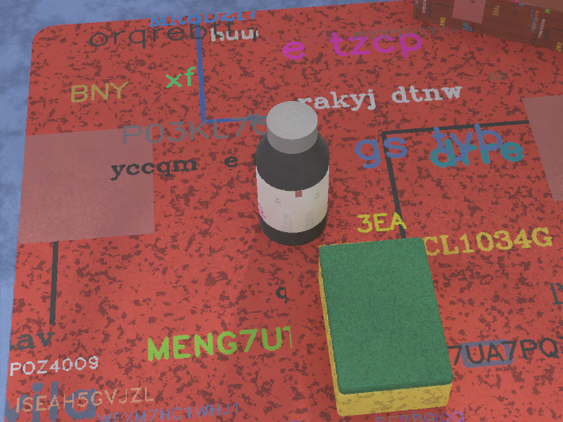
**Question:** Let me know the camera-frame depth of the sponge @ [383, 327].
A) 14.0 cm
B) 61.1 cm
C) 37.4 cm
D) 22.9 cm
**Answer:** B

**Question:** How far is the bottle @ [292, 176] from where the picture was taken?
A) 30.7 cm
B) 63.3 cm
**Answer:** B

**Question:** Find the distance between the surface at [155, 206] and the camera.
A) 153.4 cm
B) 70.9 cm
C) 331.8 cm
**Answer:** B

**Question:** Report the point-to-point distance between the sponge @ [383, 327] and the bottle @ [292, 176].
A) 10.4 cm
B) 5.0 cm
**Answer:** A

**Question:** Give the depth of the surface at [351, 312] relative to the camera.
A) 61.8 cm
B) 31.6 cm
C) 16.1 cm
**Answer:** A

